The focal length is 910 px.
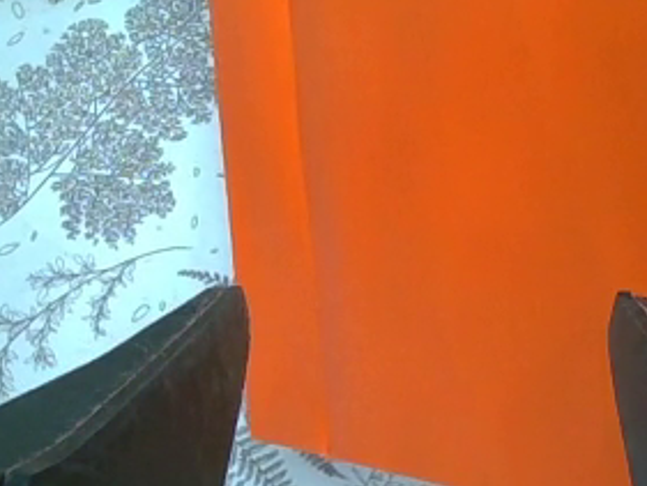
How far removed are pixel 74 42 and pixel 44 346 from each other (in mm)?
127

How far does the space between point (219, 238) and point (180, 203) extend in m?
0.022

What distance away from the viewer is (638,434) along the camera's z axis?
0.128 meters

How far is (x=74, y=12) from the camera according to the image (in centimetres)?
39.4

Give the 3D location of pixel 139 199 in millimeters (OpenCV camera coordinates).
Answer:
(-76, -19, 392)

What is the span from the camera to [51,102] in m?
0.392

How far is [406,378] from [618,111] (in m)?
0.115

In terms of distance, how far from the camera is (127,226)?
1.285 ft

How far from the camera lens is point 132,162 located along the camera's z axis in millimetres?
393

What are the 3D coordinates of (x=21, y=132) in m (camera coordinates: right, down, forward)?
(-0.124, -0.046, 0.390)

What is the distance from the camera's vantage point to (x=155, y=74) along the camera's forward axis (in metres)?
0.395

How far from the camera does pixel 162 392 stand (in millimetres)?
110

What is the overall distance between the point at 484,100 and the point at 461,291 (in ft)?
0.171

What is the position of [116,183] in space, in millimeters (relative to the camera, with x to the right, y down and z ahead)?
(-86, -25, 392)

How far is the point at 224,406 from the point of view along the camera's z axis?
0.141m

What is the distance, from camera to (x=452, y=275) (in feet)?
0.801

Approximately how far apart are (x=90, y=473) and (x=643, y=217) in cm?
13.3
